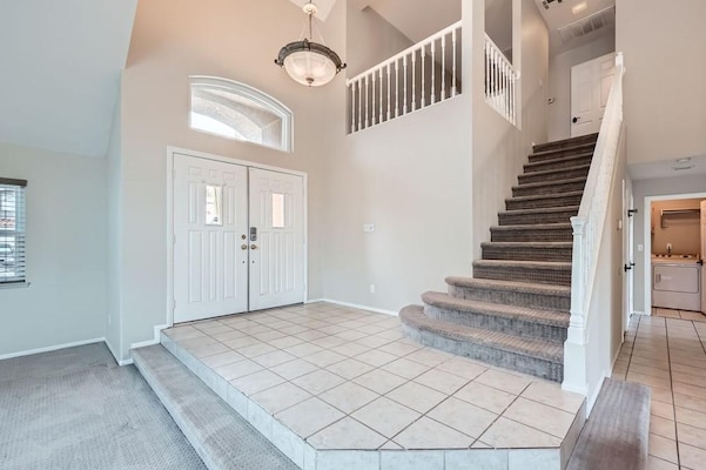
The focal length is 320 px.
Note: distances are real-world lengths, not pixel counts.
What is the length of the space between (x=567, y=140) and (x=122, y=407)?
6.28m

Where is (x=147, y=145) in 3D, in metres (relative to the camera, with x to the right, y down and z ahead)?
(-2.24, -0.98, 3.56)

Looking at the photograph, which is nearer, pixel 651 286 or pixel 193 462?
pixel 193 462

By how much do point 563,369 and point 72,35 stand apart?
4.75 meters

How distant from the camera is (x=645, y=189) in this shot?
5.69m

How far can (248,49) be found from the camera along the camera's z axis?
14.6 ft

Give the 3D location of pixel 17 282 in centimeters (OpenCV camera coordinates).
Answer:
(-371, 53, 359)

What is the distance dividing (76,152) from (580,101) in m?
8.37

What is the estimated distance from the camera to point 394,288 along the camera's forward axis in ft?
14.3

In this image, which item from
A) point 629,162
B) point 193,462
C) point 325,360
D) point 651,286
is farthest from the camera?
point 651,286

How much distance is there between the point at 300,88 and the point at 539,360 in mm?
4772

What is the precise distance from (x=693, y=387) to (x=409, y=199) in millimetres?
3228

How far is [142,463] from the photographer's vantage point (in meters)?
1.93

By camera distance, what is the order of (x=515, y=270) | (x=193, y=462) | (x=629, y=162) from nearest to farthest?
(x=193, y=462) < (x=515, y=270) < (x=629, y=162)

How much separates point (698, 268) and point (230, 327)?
8009 millimetres

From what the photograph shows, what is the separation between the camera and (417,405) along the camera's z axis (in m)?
1.96

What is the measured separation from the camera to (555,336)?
8.04 ft

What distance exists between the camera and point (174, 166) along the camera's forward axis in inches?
148

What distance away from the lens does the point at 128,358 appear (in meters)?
3.38

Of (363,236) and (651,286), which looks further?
(651,286)

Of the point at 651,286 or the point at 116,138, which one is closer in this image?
the point at 116,138

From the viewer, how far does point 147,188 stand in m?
3.55

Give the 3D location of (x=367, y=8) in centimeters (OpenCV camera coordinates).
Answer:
(24, -383, 555)
